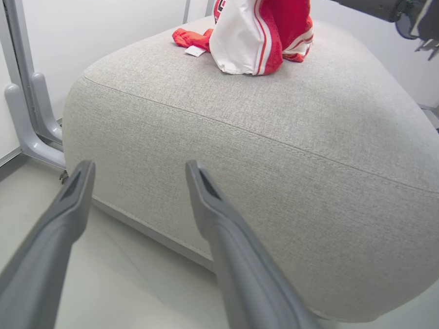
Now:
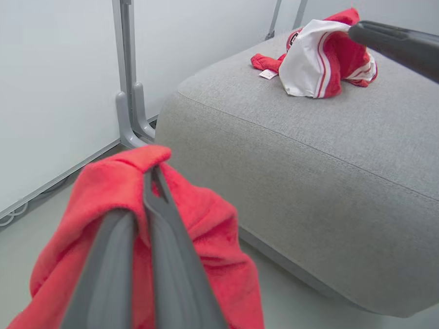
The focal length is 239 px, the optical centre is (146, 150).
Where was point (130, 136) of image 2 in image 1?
[34, 142]
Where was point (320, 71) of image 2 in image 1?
[259, 38]
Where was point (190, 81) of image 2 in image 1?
[99, 63]
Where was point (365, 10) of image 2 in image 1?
hidden
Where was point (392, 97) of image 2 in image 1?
[331, 72]
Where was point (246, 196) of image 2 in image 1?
[187, 208]
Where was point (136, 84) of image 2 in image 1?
[34, 75]
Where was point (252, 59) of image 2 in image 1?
[174, 35]
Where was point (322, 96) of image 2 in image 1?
[262, 72]
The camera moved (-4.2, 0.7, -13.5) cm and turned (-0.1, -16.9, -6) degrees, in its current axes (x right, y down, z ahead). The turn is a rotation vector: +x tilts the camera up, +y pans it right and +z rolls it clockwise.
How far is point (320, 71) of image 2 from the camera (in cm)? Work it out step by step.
In image 1: (259, 38)
Lens distortion: small
Without the rotation = (259, 38) rotated by (0.1, 16.9, 6) degrees = (378, 31)
Disparity in x = 378 − 320 = 58 px
Pixels from centre = 378 − 146 = 232 px
Depth = (focal length × move right − pixels from centre × move ahead) / disparity = (239 × (-4.2) − 232 × (-13.5)) / 58 = (-1003.8 − (-3132)) / 58 = 2128.2 / 58 = 36.7 cm
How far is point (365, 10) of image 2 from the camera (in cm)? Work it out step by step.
In image 1: hidden, so can't triangulate
Depth ≈ 102.8 cm
